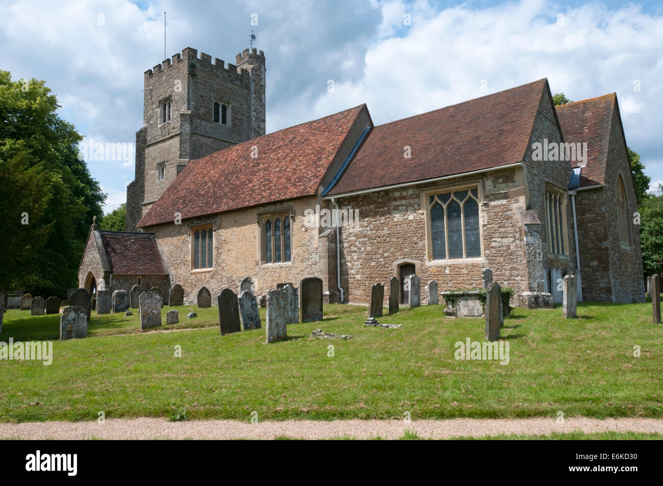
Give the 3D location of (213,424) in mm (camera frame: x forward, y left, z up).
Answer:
(5531, 1375, -2109)

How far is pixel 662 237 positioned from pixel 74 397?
33596 mm

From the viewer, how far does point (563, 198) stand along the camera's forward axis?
18219mm

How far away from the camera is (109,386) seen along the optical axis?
740 centimetres

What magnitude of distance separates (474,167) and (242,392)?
38.3 ft

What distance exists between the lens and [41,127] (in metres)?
28.2

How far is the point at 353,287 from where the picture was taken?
18750 millimetres

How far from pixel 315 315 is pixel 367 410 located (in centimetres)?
820

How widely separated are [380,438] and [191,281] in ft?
69.0

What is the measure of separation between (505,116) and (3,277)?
18.2 m

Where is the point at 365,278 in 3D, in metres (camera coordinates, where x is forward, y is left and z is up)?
(18.34, -1.31, -1.36)

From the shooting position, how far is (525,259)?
1454 centimetres

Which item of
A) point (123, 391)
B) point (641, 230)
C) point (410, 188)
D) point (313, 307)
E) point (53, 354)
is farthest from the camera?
point (641, 230)

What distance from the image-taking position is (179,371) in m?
8.38

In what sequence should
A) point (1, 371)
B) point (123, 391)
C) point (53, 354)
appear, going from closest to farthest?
point (123, 391)
point (1, 371)
point (53, 354)

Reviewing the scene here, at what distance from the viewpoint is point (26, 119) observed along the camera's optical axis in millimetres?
27750

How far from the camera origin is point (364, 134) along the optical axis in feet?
74.5

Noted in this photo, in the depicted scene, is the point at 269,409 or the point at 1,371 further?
the point at 1,371

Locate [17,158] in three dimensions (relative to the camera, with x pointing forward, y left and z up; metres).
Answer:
(16.50, 10.91, 2.94)

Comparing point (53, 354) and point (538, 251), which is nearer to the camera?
point (53, 354)

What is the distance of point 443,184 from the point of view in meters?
16.5

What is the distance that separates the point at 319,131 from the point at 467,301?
13635mm

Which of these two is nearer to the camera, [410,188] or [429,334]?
[429,334]
